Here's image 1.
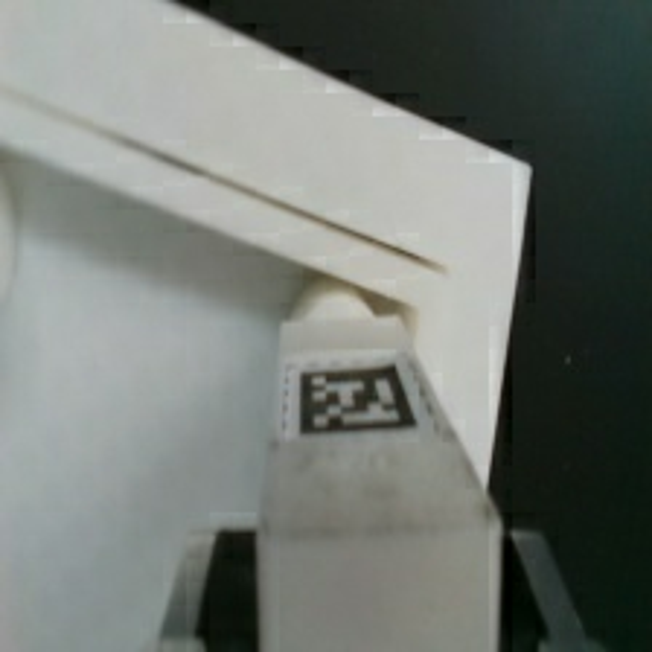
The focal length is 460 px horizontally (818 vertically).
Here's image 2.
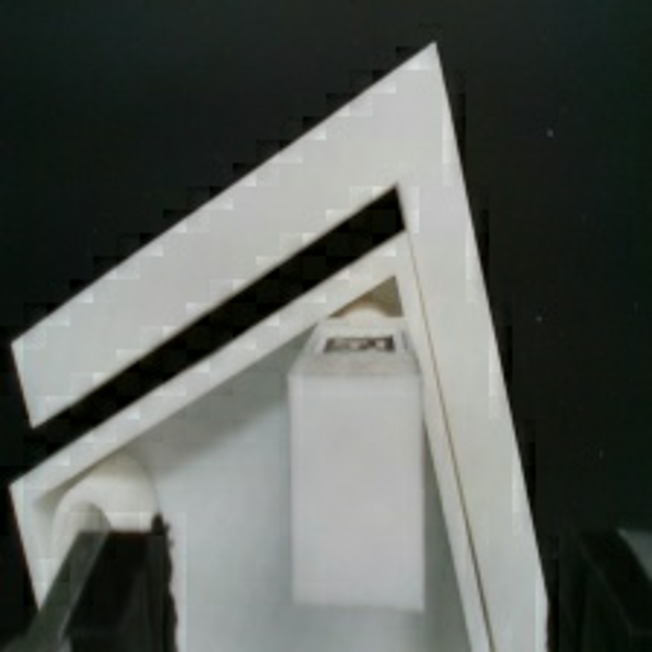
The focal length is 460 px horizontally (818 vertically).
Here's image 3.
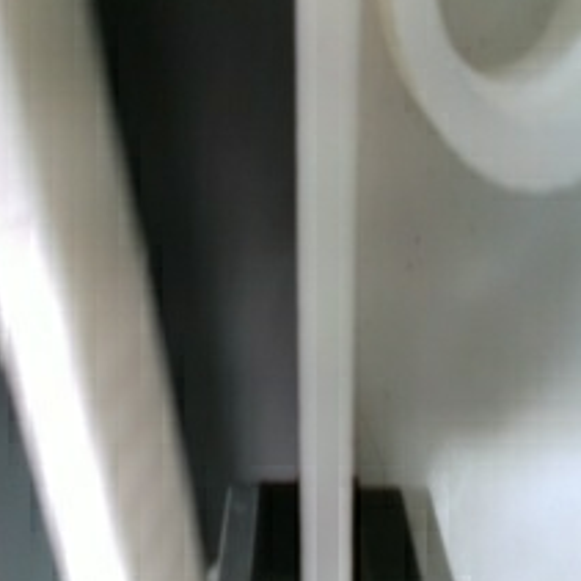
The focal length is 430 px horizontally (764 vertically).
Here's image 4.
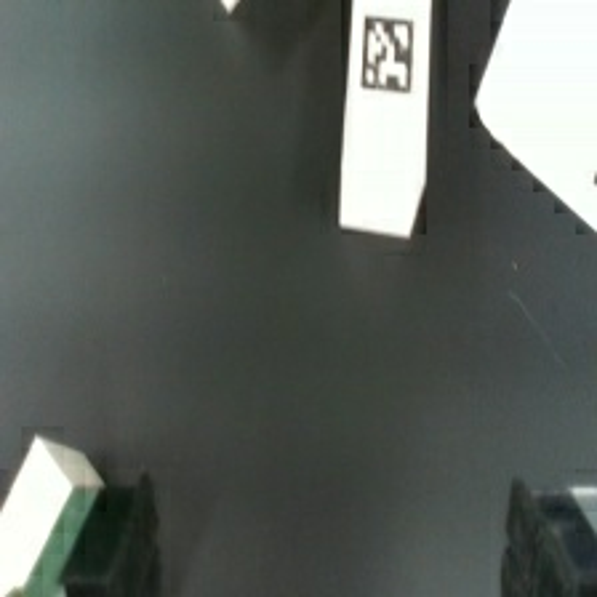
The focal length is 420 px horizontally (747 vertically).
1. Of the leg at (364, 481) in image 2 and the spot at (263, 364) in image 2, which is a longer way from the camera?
The spot at (263, 364) in image 2, it's more distant.
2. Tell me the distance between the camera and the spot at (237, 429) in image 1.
The spot at (237, 429) in image 1 sits about 154mm away.
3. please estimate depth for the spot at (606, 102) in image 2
About 179mm from the camera.
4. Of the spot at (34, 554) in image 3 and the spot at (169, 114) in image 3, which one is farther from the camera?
The spot at (34, 554) in image 3 lies farther out.
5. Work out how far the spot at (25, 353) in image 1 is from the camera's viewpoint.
Depth: 145mm.
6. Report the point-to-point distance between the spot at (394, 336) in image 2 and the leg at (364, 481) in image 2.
Somewhere around 44mm.
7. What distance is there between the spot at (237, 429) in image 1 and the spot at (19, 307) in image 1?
Straight line: 70mm.
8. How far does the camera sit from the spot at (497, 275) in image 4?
The camera is 177mm from the spot at (497, 275) in image 4.
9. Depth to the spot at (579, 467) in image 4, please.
161mm or so.
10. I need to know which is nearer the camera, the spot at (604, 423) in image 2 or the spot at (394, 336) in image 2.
The spot at (394, 336) in image 2 sits closer.
